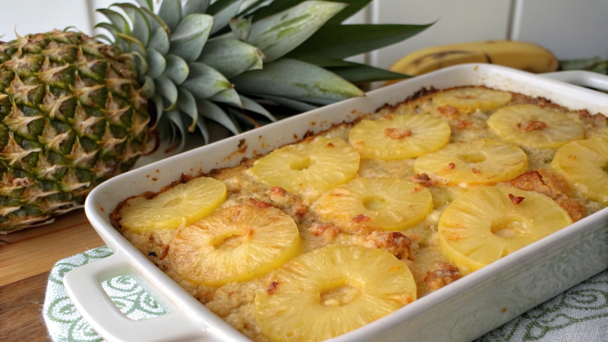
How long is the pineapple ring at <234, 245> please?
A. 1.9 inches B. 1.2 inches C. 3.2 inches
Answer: C
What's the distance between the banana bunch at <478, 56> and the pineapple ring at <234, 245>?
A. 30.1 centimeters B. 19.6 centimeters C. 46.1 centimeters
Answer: C
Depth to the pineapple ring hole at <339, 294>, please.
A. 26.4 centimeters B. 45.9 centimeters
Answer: B
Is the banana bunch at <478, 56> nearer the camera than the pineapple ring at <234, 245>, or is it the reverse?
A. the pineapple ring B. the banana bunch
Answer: A
